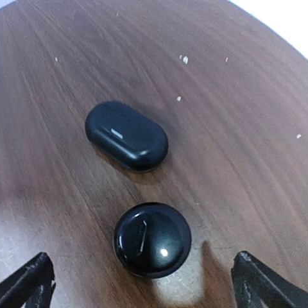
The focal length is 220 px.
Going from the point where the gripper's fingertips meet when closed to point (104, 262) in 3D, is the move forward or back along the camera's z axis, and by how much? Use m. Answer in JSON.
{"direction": "forward", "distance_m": 0.040}

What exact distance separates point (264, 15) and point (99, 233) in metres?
0.38

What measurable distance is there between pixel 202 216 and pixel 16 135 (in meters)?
0.17

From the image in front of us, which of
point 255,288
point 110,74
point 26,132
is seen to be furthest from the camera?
point 110,74

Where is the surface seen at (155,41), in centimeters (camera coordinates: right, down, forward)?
(0.3, -12.8, 22.5)

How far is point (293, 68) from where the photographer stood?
22.3cm

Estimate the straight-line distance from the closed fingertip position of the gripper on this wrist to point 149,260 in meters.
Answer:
0.03

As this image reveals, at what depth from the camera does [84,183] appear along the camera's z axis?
0.508 feet

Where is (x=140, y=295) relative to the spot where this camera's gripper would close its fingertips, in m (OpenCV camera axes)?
(-0.003, 0.040, 0.032)

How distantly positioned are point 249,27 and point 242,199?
0.25 meters

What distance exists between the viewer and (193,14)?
10.15 inches

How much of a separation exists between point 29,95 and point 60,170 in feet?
0.31

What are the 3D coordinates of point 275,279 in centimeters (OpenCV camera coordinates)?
(4.7, 4.7, 6.4)

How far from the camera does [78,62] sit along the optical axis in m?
0.21

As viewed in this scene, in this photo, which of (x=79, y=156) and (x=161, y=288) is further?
(x=79, y=156)

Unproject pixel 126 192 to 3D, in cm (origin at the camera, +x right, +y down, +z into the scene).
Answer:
(-2.0, 2.8, 15.4)

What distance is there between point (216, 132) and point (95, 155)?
0.330 feet

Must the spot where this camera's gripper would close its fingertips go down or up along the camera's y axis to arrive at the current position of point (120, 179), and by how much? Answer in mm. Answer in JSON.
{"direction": "up", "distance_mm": 35}

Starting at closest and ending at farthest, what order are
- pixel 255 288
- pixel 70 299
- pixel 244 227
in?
1. pixel 255 288
2. pixel 70 299
3. pixel 244 227

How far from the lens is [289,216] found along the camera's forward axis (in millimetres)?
148

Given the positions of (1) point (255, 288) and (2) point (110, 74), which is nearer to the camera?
(1) point (255, 288)

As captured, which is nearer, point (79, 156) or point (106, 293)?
point (106, 293)

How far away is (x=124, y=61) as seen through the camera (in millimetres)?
209

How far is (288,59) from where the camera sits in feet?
0.76

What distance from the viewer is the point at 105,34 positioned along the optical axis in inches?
9.08

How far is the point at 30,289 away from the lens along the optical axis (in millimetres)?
67

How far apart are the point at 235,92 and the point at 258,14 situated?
0.704 ft
